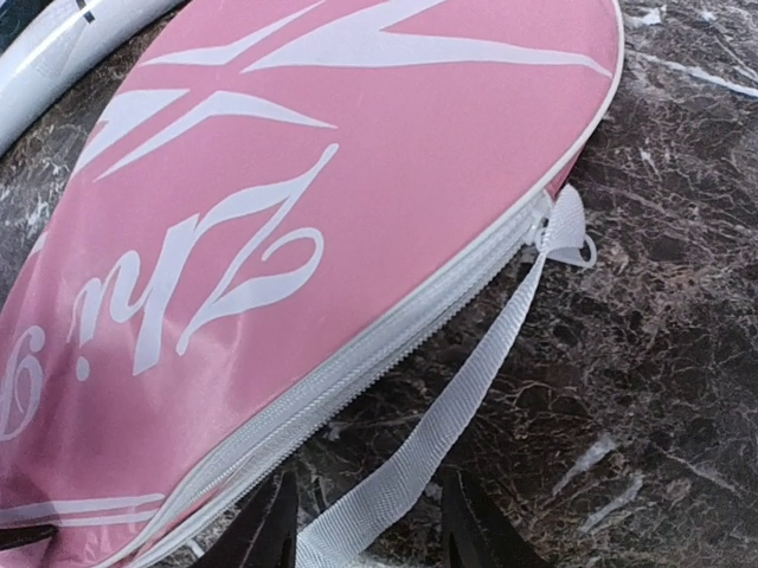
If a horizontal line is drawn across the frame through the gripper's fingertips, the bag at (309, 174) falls above it.
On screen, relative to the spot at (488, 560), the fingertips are higher.
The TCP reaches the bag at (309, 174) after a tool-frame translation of 2 cm left, 7 cm up and 6 cm forward.
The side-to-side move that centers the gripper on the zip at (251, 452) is 3 cm left.
